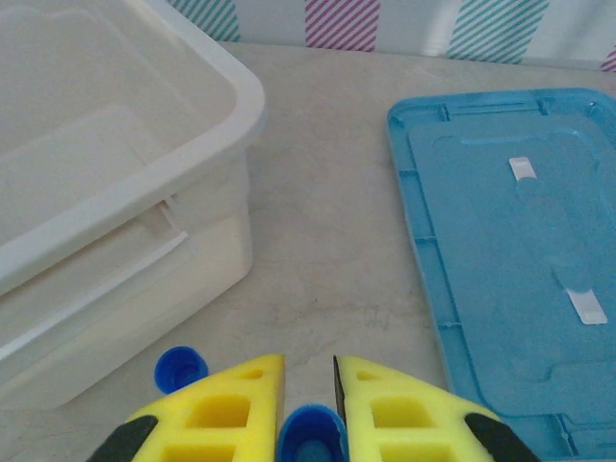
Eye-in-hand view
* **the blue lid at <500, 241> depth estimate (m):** 0.319
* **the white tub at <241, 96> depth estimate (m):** 0.174
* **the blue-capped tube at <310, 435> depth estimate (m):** 0.078
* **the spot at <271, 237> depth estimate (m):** 0.334
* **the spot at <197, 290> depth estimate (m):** 0.268
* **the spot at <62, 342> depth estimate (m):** 0.140
